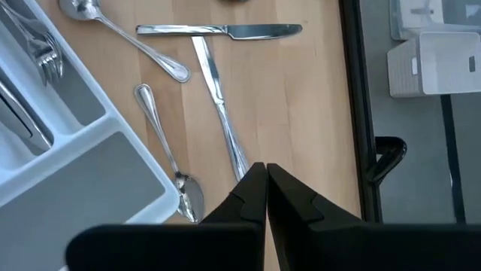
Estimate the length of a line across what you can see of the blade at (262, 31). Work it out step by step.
Real size ≈ 10.5 cm
Edge pixels: (228, 32), (301, 30)
Apparent size = √((301 - 228)² + (32 - 30)²) = 73 px
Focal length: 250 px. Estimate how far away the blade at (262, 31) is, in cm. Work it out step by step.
Depth = focal length × real size / apparent size = 250 × 10.5 / 73 = 36.0 cm
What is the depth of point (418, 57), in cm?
117.5
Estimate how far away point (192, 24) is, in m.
0.318
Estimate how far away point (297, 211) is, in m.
0.064
